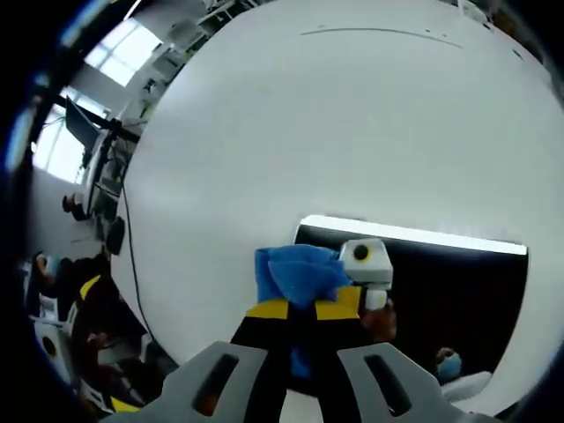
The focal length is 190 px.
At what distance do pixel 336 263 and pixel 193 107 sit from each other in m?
0.347

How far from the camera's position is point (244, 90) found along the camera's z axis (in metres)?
0.218

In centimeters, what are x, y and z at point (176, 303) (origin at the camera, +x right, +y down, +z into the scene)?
(-14.9, 11.4, 18.5)

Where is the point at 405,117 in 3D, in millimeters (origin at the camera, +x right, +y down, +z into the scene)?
(106, -91, 133)

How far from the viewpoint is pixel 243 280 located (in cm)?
15.7

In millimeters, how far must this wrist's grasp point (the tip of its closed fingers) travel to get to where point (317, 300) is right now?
32

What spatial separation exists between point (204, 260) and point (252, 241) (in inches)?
2.56

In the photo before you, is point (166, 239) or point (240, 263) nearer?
point (240, 263)

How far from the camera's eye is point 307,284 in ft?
0.321

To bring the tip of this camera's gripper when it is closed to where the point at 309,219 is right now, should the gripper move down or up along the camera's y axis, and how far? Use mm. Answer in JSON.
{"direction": "up", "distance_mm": 52}

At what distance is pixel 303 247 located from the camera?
10.8cm

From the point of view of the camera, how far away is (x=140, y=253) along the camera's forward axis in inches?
9.43

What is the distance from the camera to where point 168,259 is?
203 mm

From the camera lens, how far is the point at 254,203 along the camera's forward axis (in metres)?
0.169

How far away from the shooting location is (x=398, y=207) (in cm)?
12.4

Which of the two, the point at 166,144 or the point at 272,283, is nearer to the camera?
the point at 272,283

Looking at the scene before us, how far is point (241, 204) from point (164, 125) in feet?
1.079

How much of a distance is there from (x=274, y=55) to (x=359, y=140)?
0.228m

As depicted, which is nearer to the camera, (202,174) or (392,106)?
(392,106)

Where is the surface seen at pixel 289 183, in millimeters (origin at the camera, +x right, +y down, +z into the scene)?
(-3, -27, 160)

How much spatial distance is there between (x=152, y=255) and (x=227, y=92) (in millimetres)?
279

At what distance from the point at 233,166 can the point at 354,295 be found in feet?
0.551

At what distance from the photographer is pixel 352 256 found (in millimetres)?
108

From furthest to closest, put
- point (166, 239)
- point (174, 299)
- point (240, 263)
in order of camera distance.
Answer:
point (166, 239)
point (174, 299)
point (240, 263)

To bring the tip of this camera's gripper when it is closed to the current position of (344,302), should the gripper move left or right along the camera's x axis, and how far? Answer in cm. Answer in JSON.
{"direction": "right", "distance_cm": 1.8}

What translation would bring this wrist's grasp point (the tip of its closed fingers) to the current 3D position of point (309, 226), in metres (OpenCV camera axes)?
(0.001, -0.046, 0.012)

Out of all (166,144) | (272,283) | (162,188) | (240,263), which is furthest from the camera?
(166,144)
